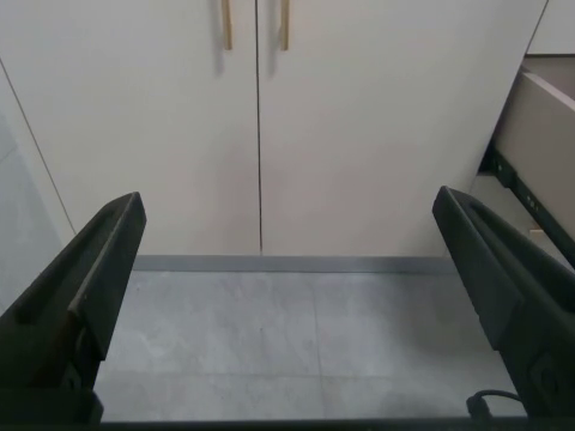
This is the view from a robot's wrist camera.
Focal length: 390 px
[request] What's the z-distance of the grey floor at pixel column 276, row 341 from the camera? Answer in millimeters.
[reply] I'd say 846 mm.
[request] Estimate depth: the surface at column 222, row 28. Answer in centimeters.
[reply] About 55.5 cm from the camera.
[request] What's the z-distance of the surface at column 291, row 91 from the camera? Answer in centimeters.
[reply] Roughly 62.6 cm from the viewpoint.
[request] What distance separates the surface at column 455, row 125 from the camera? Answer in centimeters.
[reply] About 68.2 cm.
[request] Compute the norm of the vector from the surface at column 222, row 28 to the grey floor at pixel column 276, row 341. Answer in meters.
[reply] Approximately 0.623 m.
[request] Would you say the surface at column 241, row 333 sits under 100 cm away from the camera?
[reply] Yes
